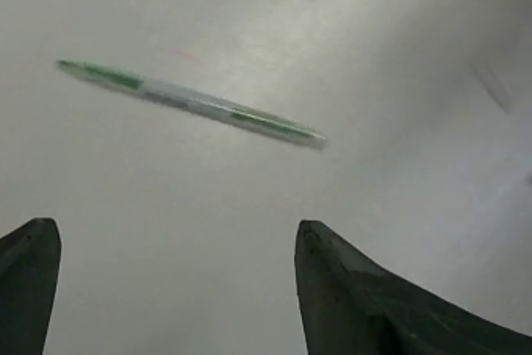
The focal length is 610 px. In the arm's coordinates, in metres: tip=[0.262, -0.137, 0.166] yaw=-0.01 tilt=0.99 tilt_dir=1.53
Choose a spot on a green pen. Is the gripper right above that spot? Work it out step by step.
Green pen: at (157, 91)
Spot straight below the gripper: (176, 232)
Offset right in the image: about -0.009 m
Offset up in the image: about 0.073 m
Image right, in the arm's axes = (cos(yaw), sin(yaw)) = (cos(-0.01), sin(-0.01)) = (1.000, -0.010)
Image up, in the arm's axes = (-sin(yaw), cos(yaw)) = (0.010, 1.000)
Move = offset right * image right + offset up * image up = -0.009 * (1.000, -0.010) + 0.073 * (0.010, 1.000) = (-0.008, 0.073) m
Goal = tip + move = (0.262, -0.137) + (-0.008, 0.073) = (0.254, -0.064) m
Length of the move = sqrt((-0.008)^2 + 0.073^2) = 0.073 m
Lined up (within 0.02 m)? 0.073 >= 0.02, so no
